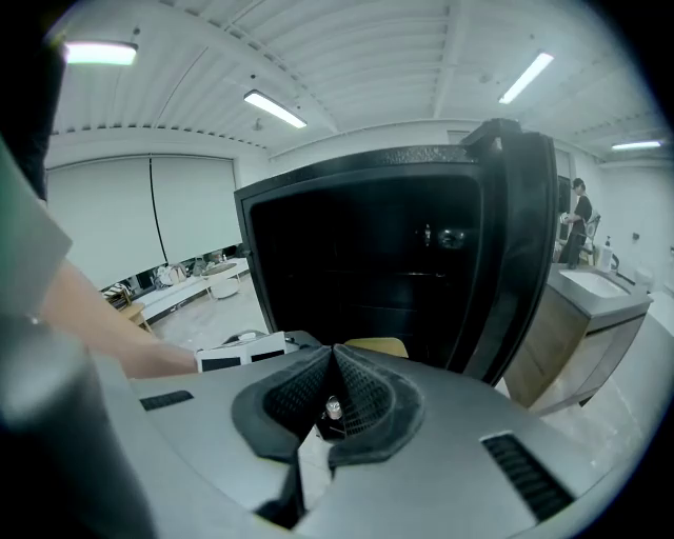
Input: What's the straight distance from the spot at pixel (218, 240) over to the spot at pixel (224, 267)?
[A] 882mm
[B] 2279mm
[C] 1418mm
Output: A
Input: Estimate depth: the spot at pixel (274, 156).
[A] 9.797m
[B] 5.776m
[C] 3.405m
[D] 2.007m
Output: C
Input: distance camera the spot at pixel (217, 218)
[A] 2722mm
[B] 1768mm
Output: A
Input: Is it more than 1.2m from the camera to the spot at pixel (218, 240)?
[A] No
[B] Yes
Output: B
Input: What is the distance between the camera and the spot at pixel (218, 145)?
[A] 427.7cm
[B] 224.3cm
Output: B
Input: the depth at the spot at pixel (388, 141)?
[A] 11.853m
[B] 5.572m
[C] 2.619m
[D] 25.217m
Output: C
